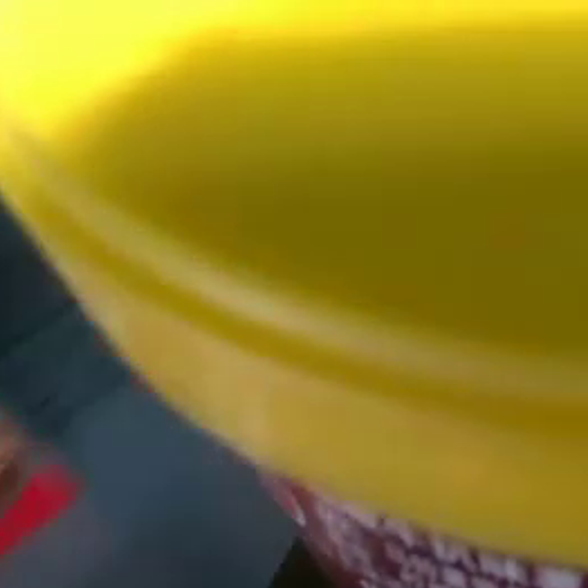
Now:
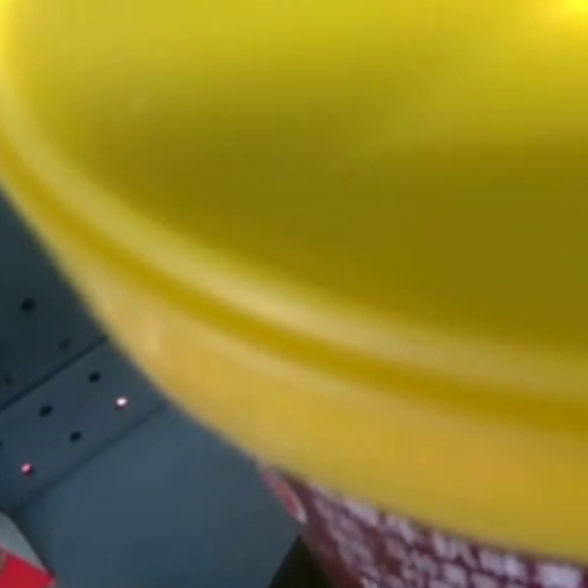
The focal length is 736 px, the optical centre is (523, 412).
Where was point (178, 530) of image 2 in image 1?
[195, 454]
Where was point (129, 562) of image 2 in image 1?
[149, 482]
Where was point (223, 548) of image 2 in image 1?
[238, 471]
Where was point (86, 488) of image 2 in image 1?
[108, 415]
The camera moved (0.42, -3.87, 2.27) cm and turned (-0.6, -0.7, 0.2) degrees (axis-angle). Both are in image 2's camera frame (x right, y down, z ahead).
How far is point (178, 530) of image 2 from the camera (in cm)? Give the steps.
In image 1: (195, 454)
Lens distortion: small
Without the rotation = (195, 454) rotated by (0.6, 0.7, -0.2) degrees = (206, 447)
Disparity in y = 447 − 530 = -83 px
Pixels from centre = 447 − 412 = 35 px
Depth = (focal length × move down − pixels from centre × move ahead) ÷ disparity = (736 × (-3.87) − 35 × 2.27) ÷ (-83) = (-2848.32 − 79.45) ÷ (-83) = -2927.77 ÷ (-83) = 35.3 cm
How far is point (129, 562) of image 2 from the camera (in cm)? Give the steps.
In image 1: (149, 482)
Lens distortion: small
Without the rotation = (149, 482) rotated by (0.6, 0.7, -0.2) degrees = (161, 475)
Disparity in y = 475 − 562 = -87 px
Pixels from centre = 475 − 412 = 63 px
Depth = (focal length × move down − pixels from centre × move ahead) ÷ disparity = (736 × (-3.87) − 63 × 2.27) ÷ (-87) = (-2848.32 − 143.01) ÷ (-87) = -2991.33 ÷ (-87) = 34.4 cm
